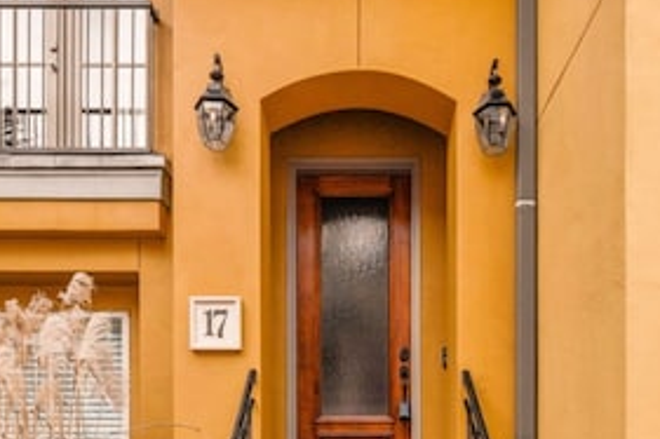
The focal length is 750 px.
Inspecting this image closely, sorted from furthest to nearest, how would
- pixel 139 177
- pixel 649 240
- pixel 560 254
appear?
pixel 139 177
pixel 560 254
pixel 649 240

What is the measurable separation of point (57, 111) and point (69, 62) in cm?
38

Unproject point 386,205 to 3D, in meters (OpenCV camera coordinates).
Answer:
(0.43, -0.09, 5.73)

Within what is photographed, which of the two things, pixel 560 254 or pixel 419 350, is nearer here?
pixel 560 254

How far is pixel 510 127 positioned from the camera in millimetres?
4674

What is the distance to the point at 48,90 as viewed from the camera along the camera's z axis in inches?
231

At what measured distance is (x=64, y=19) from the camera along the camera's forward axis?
19.3ft

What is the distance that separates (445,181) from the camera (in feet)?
18.4

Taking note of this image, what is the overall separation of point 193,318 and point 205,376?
37 centimetres

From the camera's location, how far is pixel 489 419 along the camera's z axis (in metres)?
4.53

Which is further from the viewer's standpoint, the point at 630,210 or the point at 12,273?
the point at 12,273

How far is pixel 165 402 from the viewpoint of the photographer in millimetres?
5258

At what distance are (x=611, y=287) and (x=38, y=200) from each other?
3751 mm

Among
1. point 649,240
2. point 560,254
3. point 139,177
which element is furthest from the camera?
point 139,177

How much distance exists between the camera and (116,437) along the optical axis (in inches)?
213

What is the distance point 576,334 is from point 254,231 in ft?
6.74

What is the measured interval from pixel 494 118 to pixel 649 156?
1633 millimetres

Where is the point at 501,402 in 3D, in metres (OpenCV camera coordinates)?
(1.07, 1.15, 4.55)

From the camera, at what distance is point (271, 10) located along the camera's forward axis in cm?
487

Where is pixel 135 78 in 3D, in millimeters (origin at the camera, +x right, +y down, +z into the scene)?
(-1466, -1034, 5823)

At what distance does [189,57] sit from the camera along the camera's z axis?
481 centimetres

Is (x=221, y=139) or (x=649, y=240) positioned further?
(x=221, y=139)

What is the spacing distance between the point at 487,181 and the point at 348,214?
131cm
